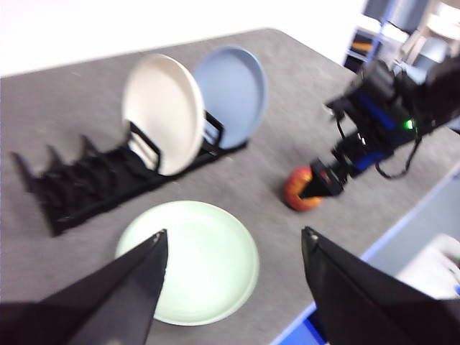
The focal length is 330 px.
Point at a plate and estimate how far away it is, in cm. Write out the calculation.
Position in the image: (211, 274)
Opposite edges: (158, 205), (227, 315)
Apparent size = √((227 - 158)² + (315 - 205)²) = 130 px
Real size ≈ 20.2 cm
Distance = focal length · real size / apparent size = 330 · 20.2 / 130 = 51.3 cm
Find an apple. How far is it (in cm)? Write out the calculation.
Position in the image: (300, 176)
Opposite edges: (293, 171), (307, 209)
Apparent size = √((307 - 293)² + (209 - 171)²) = 40 px
Real size ≈ 7.1 cm
Distance = focal length · real size / apparent size = 330 · 7.1 / 40 = 58.6 cm
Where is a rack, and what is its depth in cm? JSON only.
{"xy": [72, 193], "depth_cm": 52.9}
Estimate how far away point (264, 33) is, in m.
1.154
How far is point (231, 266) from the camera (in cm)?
49.1
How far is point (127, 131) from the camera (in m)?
0.605
